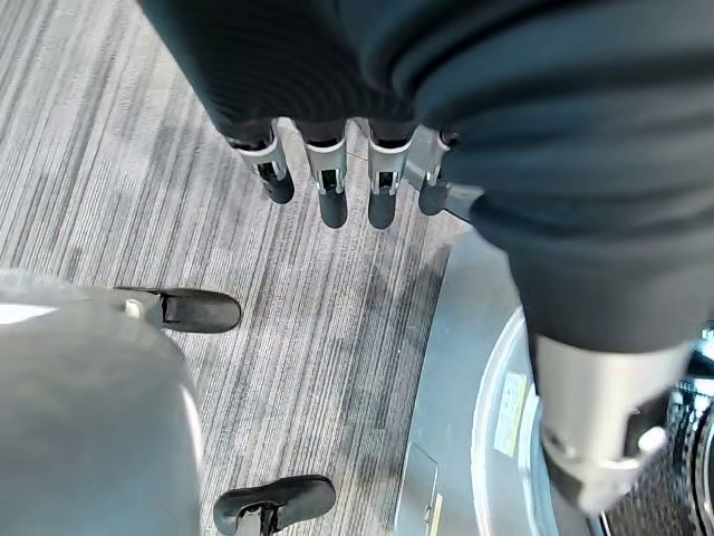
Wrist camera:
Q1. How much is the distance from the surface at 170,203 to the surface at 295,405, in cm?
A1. That's roughly 35.9 cm.

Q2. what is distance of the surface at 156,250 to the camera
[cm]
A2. Roughly 51.2 cm.

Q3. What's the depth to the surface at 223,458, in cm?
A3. 52.1 cm.

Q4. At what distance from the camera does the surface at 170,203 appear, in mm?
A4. Estimated at 519 mm.

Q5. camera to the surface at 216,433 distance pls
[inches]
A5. Estimated at 20.4 in.

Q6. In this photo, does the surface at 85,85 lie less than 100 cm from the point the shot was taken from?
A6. Yes

